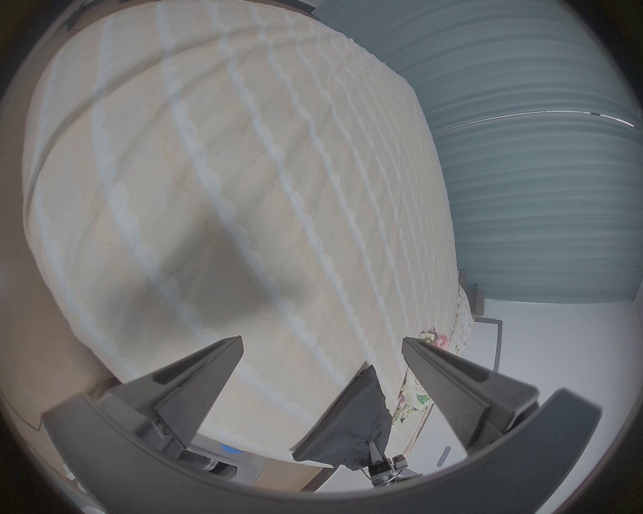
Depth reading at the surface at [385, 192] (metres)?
Seen from the camera, the surface at [385, 192] lies at a depth of 0.324 m.
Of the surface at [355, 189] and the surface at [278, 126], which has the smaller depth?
Between the surface at [355, 189] and the surface at [278, 126], the lens is nearest to the surface at [278, 126].
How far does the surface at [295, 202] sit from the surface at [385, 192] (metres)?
The surface at [295, 202] lies at a distance from the surface at [385, 192] of about 0.221 m.
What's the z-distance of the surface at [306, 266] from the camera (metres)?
The surface at [306, 266] appears at a camera distance of 0.198 m.
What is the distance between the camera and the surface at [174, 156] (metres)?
Looking through the camera, the surface at [174, 156] is about 0.104 m away.
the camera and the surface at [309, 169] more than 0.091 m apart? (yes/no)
yes
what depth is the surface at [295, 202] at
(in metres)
Measured from the camera, the surface at [295, 202] is 0.187 m away.
